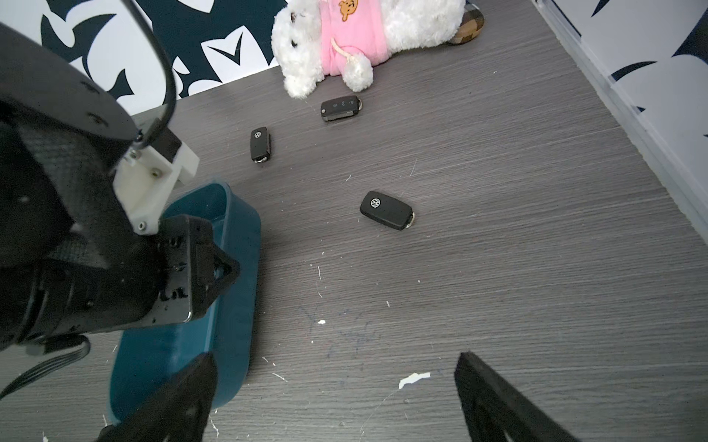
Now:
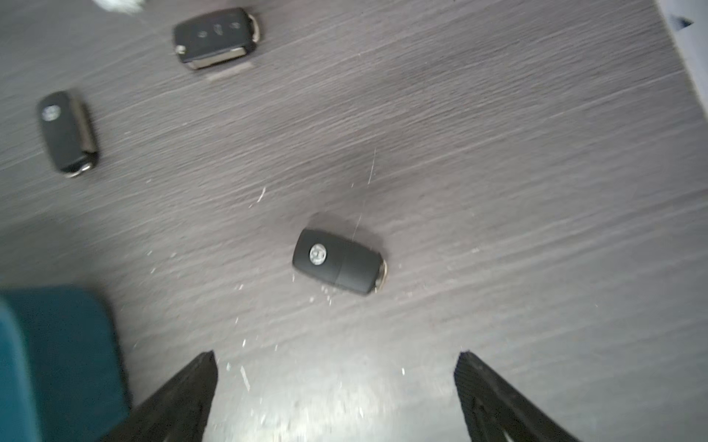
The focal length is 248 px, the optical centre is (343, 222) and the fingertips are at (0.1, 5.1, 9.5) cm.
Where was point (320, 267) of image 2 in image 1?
[376, 209]
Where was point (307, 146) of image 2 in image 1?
[378, 156]
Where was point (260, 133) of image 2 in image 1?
[353, 149]
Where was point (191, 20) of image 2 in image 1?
[330, 100]
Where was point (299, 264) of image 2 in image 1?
[364, 207]
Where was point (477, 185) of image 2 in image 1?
[477, 180]
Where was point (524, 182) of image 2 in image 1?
[508, 180]
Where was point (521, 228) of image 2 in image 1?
[506, 205]
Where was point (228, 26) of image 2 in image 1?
[348, 102]
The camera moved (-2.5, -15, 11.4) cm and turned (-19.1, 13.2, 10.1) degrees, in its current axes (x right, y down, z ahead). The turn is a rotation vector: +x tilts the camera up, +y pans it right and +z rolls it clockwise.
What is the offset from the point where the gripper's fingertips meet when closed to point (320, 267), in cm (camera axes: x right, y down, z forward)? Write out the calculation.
Same point in image 1: (376, 209)
Lens distortion: small
With the camera's turn undone = (376, 209) rotated by (19.1, -13.2, -10.1) degrees = (308, 121)
Parallax in y = 121 - 267 = -146 px
Pixels from centre = 121 - 222 = -101 px
Depth = (focal length × move down - pixels from centre × move ahead) / parallax = (248 × (-15) - (-101) × 11.4) / (-146) = (-3720 - (-1151.4)) / (-146) = -2568.6 / (-146) = 17.6 cm
Right of the camera ≈ -1.6 cm
Down from the camera ≈ 3.0 cm
Offset = (right, down, depth) - fingertips = (-1.6, 3.0, 17.6) - (0.1, 5.1, 9.5) = (-1.7, -2.1, 8.1) cm
Between the fingers? no
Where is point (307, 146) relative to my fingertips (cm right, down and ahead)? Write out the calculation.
Same point in image 1: (378, 156)
Lens distortion: small
With the camera's turn undone = (378, 156) rotated by (19.1, -13.2, -10.1) degrees = (299, 54)
Parallax in y = 54 - 146 = -92 px
Pixels from centre = 54 - 222 = -168 px
Depth = (focal length × move down - pixels from centre × move ahead) / parallax = (248 × (-15) - (-168) × 11.4) / (-92) = (-3720 - (-1915.2)) / (-92) = -1804.8 / (-92) = 19.6 cm
Right of the camera ≈ -2.8 cm
Down from the camera ≈ -5.6 cm
Offset = (right, down, depth) - fingertips = (-2.8, -5.6, 19.6) - (0.1, 5.1, 9.5) = (-2.9, -10.7, 10.1) cm
Between the fingers? no
